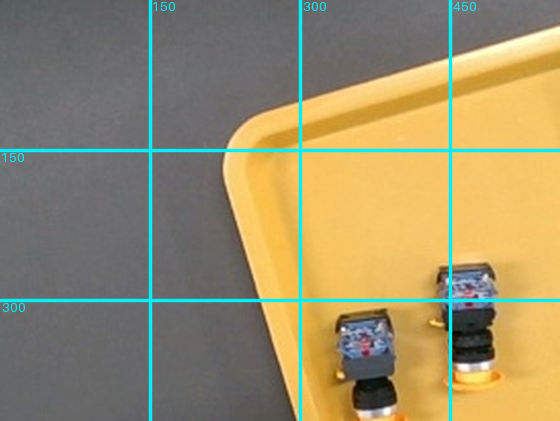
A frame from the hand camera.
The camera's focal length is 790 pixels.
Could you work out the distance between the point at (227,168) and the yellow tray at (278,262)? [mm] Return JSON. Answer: {"result_mm": 68}
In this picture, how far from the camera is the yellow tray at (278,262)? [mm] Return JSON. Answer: {"result_mm": 509}
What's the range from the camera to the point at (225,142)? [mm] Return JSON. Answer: {"result_mm": 533}
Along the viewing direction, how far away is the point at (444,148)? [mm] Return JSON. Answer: {"result_mm": 510}
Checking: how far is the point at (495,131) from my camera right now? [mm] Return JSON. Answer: {"result_mm": 504}
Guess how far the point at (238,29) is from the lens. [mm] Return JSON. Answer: {"result_mm": 524}
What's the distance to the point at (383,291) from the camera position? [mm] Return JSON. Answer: {"result_mm": 526}
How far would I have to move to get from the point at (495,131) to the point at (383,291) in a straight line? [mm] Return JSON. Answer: {"result_mm": 127}
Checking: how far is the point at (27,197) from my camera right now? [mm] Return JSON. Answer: {"result_mm": 558}
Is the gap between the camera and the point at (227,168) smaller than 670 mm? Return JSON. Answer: {"result": true}
